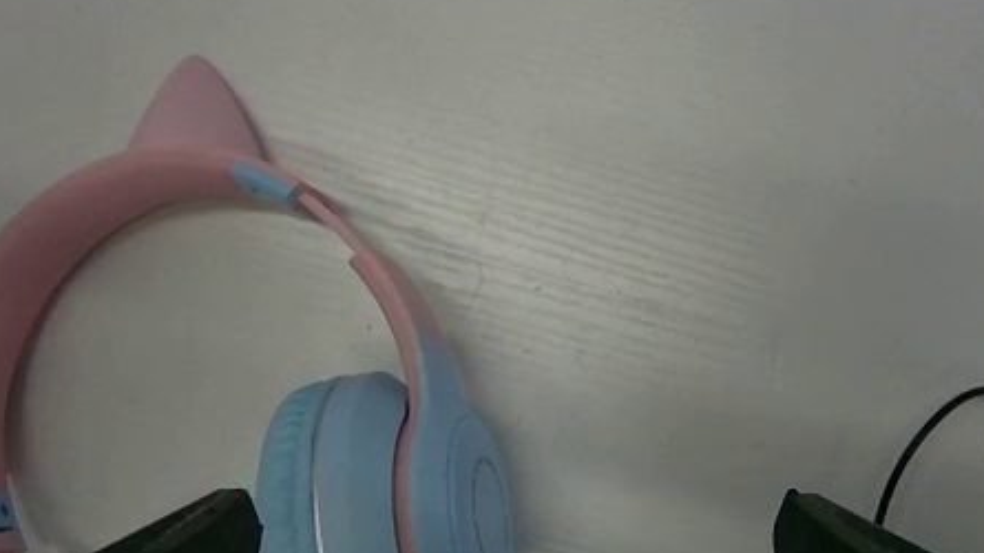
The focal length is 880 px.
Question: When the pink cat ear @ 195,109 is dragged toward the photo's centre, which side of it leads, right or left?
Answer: right

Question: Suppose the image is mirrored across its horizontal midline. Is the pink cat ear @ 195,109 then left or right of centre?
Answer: left

